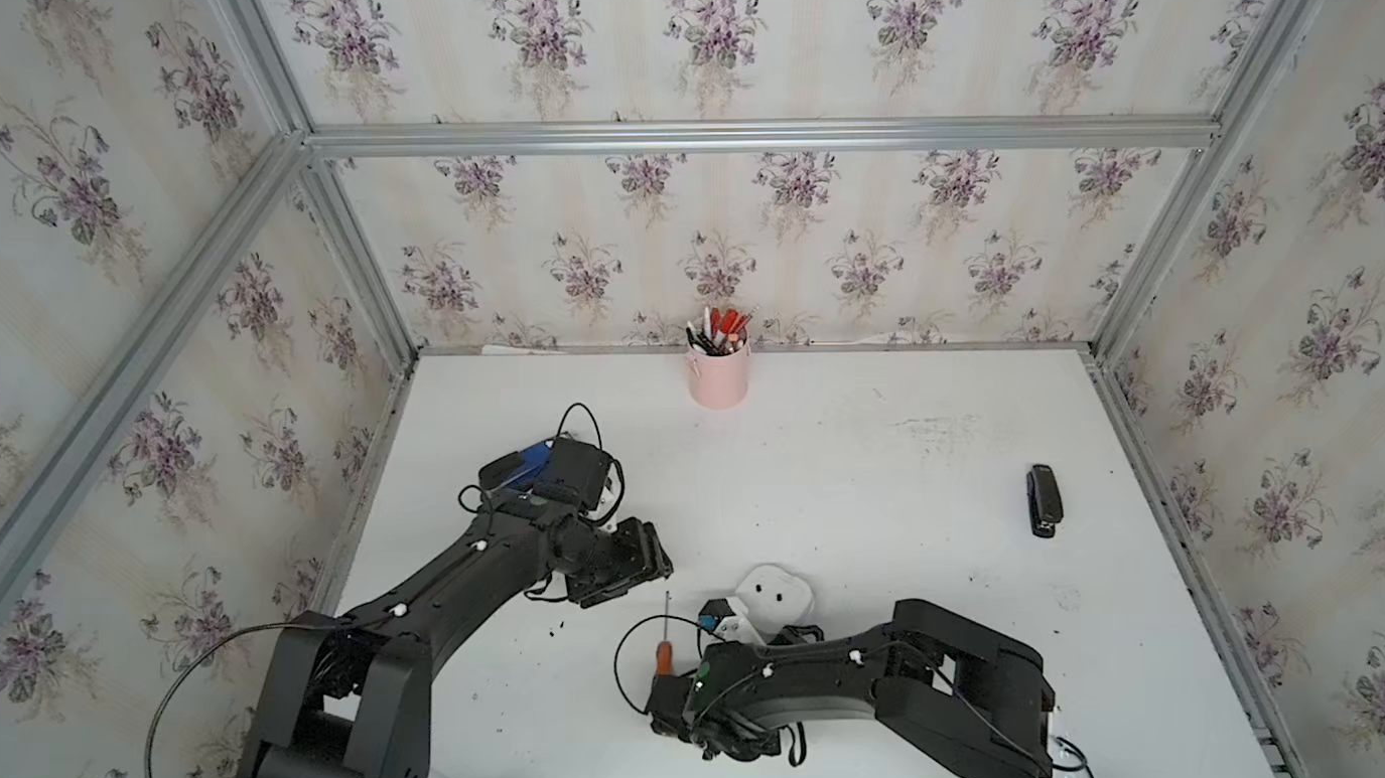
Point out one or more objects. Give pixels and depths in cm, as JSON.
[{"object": "red and black pens", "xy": [720, 333], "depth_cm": 111.1}, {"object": "pink pen cup", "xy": [716, 381], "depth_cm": 114.0}, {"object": "small black remote device", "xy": [1045, 503], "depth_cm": 99.6}]
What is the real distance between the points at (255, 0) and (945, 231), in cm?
92.9
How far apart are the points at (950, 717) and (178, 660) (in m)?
0.77
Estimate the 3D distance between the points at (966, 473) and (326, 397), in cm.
94.8
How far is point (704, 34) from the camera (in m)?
0.90
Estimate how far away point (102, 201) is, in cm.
67.8
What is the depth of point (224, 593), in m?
0.83
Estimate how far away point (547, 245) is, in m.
1.11
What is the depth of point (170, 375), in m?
0.71
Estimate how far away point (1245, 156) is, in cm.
95.6
